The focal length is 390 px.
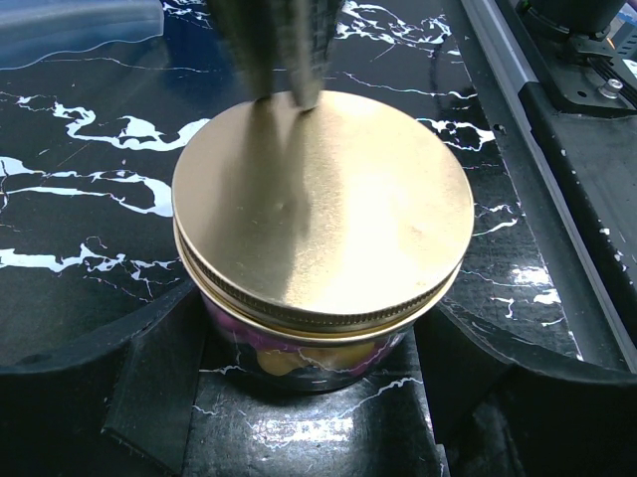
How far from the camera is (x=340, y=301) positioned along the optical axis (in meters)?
0.09

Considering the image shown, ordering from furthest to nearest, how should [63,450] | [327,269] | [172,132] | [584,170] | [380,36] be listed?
1. [380,36]
2. [584,170]
3. [172,132]
4. [327,269]
5. [63,450]

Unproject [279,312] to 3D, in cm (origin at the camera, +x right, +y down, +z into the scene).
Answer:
(-0.9, 1.6, 8.7)

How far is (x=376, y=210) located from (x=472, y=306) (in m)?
0.09

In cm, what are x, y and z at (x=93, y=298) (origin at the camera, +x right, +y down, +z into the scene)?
(-8.7, 2.2, 14.7)

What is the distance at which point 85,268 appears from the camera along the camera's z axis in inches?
6.03

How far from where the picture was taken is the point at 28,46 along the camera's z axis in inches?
8.13

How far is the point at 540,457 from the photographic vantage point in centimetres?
6.9

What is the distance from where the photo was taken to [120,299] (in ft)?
0.49

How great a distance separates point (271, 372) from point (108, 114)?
16.0cm

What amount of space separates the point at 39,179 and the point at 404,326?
172 millimetres

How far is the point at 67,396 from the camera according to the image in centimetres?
6.4

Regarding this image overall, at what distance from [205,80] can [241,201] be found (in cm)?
15.6

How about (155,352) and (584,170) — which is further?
(584,170)

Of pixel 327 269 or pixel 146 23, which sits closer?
pixel 327 269

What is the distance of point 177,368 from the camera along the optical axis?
112 mm

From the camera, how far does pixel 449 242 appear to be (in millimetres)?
97

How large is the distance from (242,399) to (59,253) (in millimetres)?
95

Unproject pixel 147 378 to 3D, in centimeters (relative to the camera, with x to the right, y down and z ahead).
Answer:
(-4.1, 3.2, 9.2)

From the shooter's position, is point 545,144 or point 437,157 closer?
point 437,157

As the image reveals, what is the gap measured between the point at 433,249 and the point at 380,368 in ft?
0.23

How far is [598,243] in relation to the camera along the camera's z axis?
0.20 meters

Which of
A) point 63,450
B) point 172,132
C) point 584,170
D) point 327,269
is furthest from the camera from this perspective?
point 584,170
